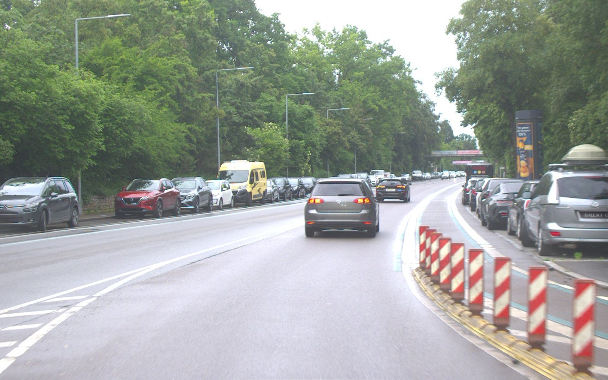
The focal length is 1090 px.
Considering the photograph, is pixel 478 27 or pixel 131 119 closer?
pixel 131 119

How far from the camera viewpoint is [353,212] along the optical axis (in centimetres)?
2519

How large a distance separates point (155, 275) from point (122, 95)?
1276 inches

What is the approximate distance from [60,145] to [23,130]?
1.85 metres

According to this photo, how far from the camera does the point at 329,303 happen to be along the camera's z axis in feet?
41.4

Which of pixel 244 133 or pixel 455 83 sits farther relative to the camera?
pixel 244 133

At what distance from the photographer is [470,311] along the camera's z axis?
10.9 metres

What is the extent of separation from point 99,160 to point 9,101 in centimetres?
757

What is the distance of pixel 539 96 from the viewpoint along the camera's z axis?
6600cm

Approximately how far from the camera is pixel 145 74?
5607 cm

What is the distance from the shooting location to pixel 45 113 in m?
38.2

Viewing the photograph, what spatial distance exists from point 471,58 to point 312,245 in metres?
45.6

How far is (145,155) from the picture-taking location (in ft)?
175

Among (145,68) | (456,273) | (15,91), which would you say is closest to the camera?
(456,273)

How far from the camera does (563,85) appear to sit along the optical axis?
251 feet

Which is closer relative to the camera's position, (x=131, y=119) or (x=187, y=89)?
(x=131, y=119)

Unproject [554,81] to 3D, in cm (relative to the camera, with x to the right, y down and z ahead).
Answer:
(1561, -641, 6725)

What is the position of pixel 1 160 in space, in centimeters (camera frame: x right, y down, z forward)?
(-1018, -88, 3669)

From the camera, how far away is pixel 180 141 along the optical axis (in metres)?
53.1

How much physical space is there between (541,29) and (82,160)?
33.5 meters

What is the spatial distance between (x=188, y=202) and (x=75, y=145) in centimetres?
828

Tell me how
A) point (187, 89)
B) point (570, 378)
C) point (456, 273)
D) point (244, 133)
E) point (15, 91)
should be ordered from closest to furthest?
point (570, 378) → point (456, 273) → point (15, 91) → point (187, 89) → point (244, 133)

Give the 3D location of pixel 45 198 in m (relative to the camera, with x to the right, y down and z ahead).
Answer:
(-7.67, 0.37, 32.41)
